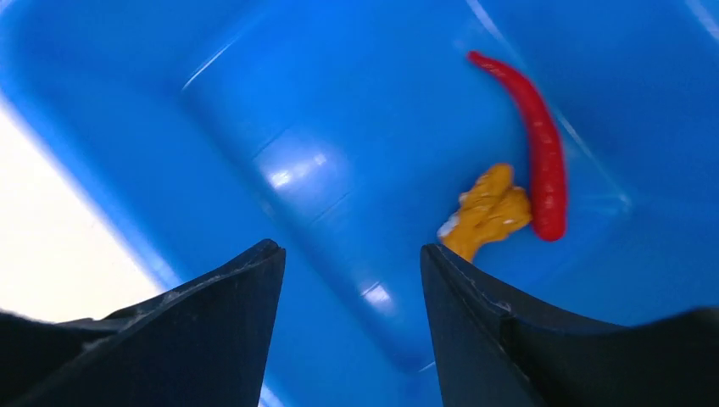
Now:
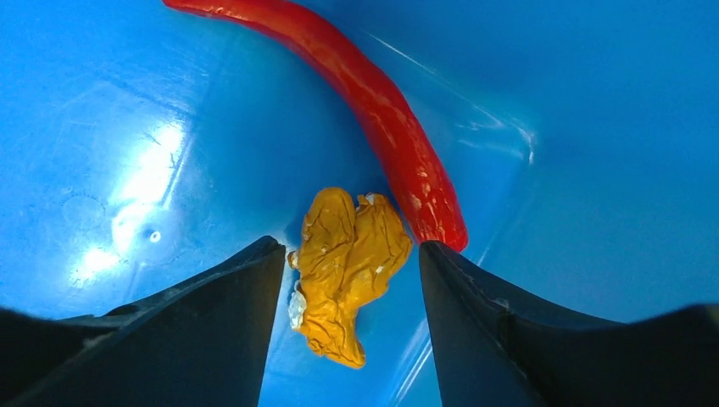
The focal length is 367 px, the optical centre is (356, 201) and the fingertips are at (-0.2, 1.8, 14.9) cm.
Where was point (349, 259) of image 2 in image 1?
[492, 210]
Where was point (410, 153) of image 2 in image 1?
[551, 176]
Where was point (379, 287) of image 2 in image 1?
[502, 233]
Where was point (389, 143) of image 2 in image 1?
[541, 167]
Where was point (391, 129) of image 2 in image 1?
[547, 159]
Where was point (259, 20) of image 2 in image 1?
[506, 78]
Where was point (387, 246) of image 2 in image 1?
[516, 213]
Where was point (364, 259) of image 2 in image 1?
[500, 213]
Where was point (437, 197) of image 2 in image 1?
[556, 206]
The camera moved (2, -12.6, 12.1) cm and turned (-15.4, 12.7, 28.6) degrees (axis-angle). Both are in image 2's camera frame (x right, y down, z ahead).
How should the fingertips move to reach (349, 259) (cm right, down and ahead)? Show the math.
Match in image 1: (492, 210)
Lens distortion: small
Without the rotation = (492, 210) rotated by (15.4, -12.7, -28.6) degrees = (376, 68)
Parallax in y = 68 - 259 = -191 px
Pixels from centre = 68 - 201 = -133 px
Depth = (focal length * move down - pixels from centre * move ahead) / parallax = (367 * (-12.6) - (-133) * 12.1) / (-191) = (-4624.2 - (-1609.3)) / (-191) = -3014.9 / (-191) = 15.8 cm
Right of the camera = (x - centre x) * depth / focal length = (349 - 356) * 15.8 / 367 = -0.3 cm
Down from the camera = (y - centre y) * depth / focal length = (259 - 201) * 15.8 / 367 = 2.5 cm
From the fingertips = (right, down, depth) - fingertips = (-0.3, 2.5, 15.8) - (-0.2, 1.8, 14.9) = (-0.1, 0.7, 0.9) cm
Would the fingertips close on that exact spot? maybe
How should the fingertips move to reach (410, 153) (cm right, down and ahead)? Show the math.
Match in image 1: (551, 176)
Lens distortion: small
Without the rotation = (551, 176) rotated by (15.4, -12.7, -28.6) degrees = (412, 9)
Parallax in y = 9 - 153 = -144 px
Pixels from centre = 9 - 201 = -192 px
Depth = (focal length * move down - pixels from centre * move ahead) / parallax = (367 * (-12.6) - (-192) * 12.1) / (-144) = (-4624.2 - (-2323.2)) / (-144) = -2301 / (-144) = 16.0 cm
Right of the camera = (x - centre x) * depth / focal length = (410 - 356) * 16.0 / 367 = 2.4 cm
Down from the camera = (y - centre y) * depth / focal length = (153 - 201) * 16.0 / 367 = -2.1 cm
From the fingertips = (right, down, depth) - fingertips = (2.4, -2.1, 16.0) - (-0.2, 1.8, 14.9) = (2.6, -3.9, 1.1) cm
Would the fingertips close on that exact spot? no
